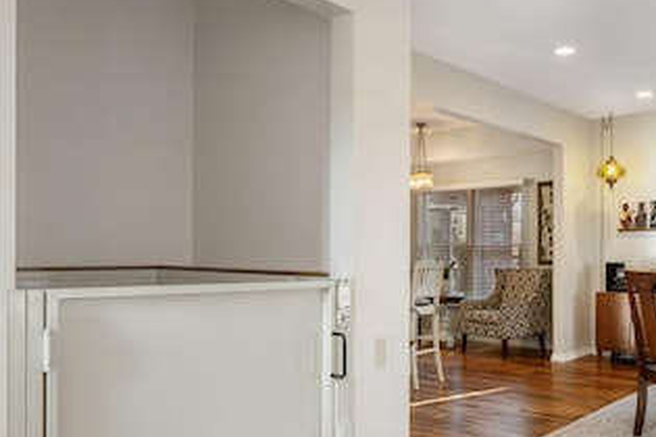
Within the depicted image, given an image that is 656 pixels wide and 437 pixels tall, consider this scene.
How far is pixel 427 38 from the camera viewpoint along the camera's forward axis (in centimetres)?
475

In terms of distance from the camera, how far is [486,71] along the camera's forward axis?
5.47 metres

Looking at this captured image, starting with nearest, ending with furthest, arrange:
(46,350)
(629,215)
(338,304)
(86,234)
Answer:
1. (46,350)
2. (338,304)
3. (86,234)
4. (629,215)

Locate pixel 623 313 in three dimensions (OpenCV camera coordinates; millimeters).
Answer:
(3000, 955, 6137)

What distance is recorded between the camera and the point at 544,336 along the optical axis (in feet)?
22.5

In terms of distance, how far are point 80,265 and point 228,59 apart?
1.15 metres

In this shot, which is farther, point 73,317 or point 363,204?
point 363,204

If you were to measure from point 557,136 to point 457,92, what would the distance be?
1.62 m

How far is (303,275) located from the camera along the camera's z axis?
256cm

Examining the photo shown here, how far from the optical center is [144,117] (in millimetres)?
3280

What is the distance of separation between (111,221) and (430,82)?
292 cm

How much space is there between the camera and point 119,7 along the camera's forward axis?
127 inches

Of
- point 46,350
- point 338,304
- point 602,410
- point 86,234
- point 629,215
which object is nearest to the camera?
point 46,350

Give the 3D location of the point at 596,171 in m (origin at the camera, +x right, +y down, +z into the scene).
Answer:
(3.02, -0.53, 6.95)

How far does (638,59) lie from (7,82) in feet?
15.3

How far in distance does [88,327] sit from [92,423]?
25 cm

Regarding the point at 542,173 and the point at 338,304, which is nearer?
the point at 338,304

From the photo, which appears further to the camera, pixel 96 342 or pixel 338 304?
pixel 338 304

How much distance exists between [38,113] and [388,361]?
182 cm

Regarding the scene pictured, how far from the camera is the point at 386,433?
244 centimetres

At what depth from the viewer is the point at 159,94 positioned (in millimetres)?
3333

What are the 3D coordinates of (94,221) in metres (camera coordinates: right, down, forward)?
(-1.01, 0.03, 3.10)

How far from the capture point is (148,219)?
10.7 feet
